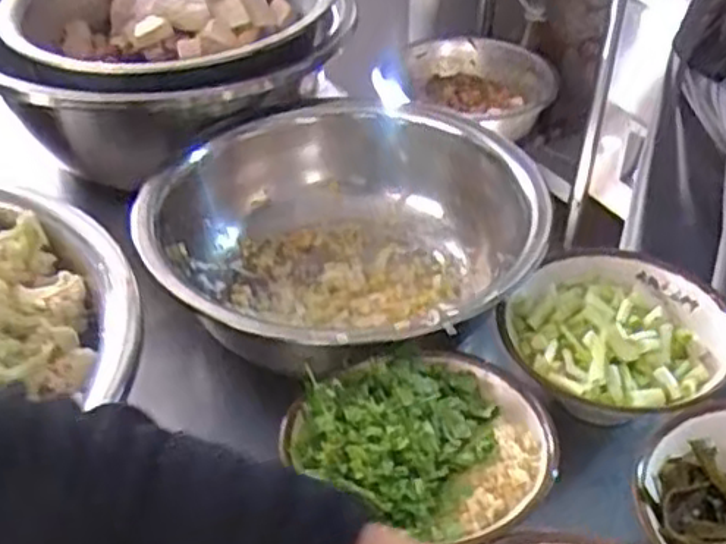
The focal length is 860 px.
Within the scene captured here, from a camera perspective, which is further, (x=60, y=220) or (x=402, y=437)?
(x=60, y=220)

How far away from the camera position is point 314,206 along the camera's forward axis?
2.925 ft

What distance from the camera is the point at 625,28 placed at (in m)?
1.764

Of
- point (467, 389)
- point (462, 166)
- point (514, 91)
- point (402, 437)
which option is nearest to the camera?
point (402, 437)

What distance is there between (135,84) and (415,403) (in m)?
0.436

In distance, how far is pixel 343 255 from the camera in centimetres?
87.4

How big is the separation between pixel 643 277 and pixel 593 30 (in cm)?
163.4

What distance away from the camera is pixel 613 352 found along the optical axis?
0.639 m

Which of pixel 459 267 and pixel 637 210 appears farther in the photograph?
pixel 637 210

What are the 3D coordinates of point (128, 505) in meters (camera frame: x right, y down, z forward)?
(-0.069, 0.069, 0.250)

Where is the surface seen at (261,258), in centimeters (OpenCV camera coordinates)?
(-10.1, -1.2, 85.8)

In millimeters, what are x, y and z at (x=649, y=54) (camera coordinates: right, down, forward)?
(583, -439, 1784)

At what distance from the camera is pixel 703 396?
61.4 cm

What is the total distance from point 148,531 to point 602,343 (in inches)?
18.07

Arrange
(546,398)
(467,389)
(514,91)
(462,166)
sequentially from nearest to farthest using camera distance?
1. (467,389)
2. (546,398)
3. (462,166)
4. (514,91)

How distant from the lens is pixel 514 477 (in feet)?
1.812

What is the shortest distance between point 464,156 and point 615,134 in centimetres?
127.3

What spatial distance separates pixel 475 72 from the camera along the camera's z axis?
78.96 inches

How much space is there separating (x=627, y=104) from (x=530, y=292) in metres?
1.306

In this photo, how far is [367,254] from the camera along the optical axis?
873 millimetres

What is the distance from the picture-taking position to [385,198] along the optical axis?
89.2 centimetres

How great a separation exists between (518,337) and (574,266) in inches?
4.50

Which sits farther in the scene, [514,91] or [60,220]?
[514,91]
